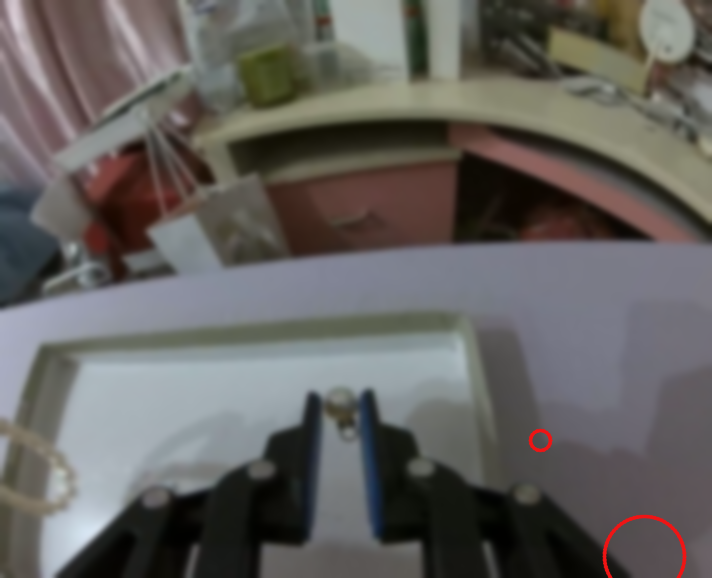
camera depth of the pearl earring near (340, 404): 4.8 inches
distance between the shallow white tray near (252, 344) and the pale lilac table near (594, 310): 7.9 inches
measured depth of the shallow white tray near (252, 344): 7.0 inches
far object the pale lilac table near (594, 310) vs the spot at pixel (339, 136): the spot at pixel (339, 136)
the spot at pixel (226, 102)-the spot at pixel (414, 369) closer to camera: the spot at pixel (414, 369)
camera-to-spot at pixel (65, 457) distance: 5.9 inches
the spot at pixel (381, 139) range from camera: 20.7 inches
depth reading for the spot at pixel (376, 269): 8.4 inches
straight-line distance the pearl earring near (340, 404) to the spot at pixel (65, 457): 8.0 inches
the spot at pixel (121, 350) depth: 7.3 inches
